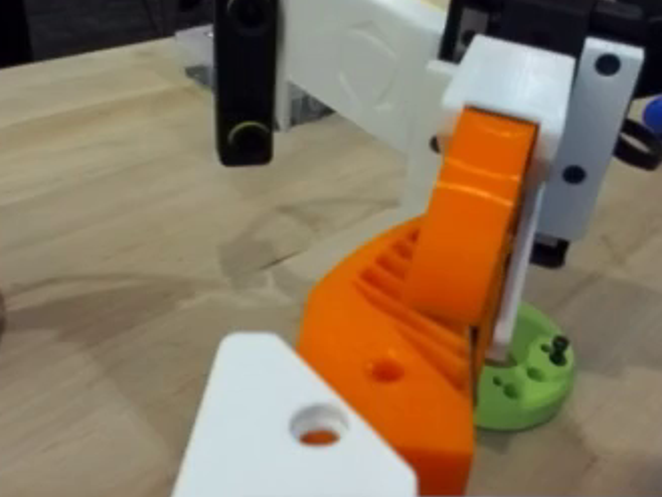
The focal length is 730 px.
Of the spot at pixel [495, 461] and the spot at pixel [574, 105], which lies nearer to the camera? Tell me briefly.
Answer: The spot at pixel [574, 105], I think.
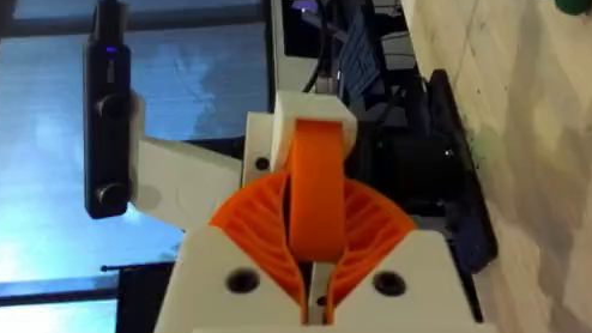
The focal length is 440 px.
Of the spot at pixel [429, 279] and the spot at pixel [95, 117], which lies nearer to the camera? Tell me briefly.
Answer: The spot at pixel [429, 279], I think.
